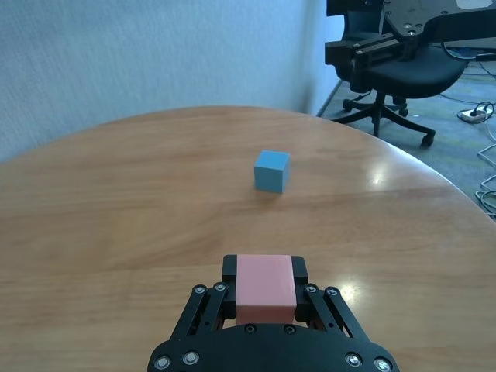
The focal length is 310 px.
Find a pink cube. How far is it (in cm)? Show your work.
Pixel: (266, 285)
Edge pixels: (236, 289), (294, 289)
Size in the image = 294 − 236 = 58 px
Real size ≈ 2.7 cm
Distance = focal length × real size / size in the image = 310 × 2.7 / 58 = 14.4 cm
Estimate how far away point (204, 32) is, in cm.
72.6
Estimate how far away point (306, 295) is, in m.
0.140
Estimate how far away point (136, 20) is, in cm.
54.2
